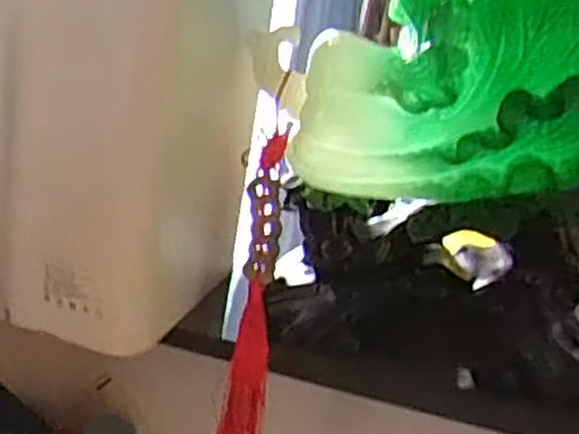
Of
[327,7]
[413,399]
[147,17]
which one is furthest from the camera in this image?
[327,7]

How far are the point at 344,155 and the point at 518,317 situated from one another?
15.0 cm

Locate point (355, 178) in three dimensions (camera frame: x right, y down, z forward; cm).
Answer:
(3.8, -2.3, 49.8)

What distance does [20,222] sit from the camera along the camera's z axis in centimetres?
44.9

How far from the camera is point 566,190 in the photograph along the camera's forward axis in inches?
18.94

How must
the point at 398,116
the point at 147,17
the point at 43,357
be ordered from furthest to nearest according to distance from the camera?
the point at 43,357 > the point at 398,116 > the point at 147,17

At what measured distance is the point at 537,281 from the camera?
1.653 ft

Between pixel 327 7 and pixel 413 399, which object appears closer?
pixel 413 399

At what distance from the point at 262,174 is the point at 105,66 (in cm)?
14.4

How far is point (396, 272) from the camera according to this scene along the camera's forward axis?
511 mm

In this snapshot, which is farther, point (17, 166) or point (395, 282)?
point (395, 282)

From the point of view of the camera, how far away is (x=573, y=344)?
1.682 ft

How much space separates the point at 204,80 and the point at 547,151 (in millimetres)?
195

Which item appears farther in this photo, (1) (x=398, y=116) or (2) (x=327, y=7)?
(2) (x=327, y=7)

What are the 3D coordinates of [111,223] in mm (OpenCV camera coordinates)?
(-105, 3, 441)

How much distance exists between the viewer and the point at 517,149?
0.465m

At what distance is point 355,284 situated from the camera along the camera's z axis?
513 millimetres

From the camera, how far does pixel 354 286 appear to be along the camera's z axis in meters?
0.513

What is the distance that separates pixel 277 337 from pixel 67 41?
0.240m

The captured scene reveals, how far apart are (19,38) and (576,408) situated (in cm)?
40.9

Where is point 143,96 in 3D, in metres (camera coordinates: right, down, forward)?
(-0.082, -0.068, 0.429)

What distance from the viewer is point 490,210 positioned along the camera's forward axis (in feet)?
1.627

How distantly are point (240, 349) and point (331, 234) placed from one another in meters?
0.096
